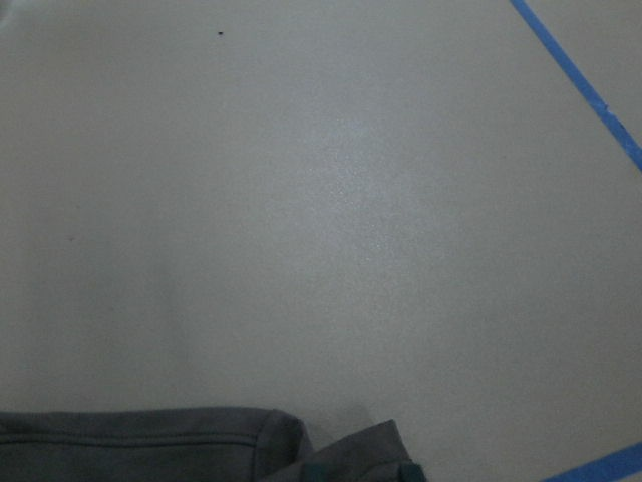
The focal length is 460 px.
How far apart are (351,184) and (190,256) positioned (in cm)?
9.9

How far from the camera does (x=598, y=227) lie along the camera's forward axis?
0.833 ft

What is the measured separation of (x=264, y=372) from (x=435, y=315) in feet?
0.291

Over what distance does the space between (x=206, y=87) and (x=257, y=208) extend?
10.2cm

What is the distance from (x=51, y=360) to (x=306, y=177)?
0.162 metres

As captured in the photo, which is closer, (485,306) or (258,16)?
(485,306)

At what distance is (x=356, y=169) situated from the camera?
0.901 feet

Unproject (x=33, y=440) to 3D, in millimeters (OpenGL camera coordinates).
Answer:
(-129, -89, -206)

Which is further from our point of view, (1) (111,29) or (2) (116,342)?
(1) (111,29)

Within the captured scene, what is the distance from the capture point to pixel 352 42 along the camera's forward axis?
1.066 feet

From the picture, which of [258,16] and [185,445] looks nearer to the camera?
[185,445]

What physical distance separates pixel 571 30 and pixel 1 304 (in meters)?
0.397

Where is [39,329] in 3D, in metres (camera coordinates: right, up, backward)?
(-0.141, -0.045, -0.232)

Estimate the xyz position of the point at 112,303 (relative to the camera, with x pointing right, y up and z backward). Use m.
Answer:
(-0.107, -0.033, -0.238)

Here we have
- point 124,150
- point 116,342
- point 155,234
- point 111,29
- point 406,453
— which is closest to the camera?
point 406,453

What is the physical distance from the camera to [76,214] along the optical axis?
26.3 cm

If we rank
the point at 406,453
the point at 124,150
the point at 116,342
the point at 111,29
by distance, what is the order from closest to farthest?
the point at 406,453
the point at 116,342
the point at 124,150
the point at 111,29

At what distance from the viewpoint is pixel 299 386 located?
217 millimetres

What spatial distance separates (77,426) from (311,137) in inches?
7.73

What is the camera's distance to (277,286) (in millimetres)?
241

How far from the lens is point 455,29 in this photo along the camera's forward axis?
330 mm

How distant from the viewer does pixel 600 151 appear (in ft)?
0.911

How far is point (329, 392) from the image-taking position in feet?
0.708
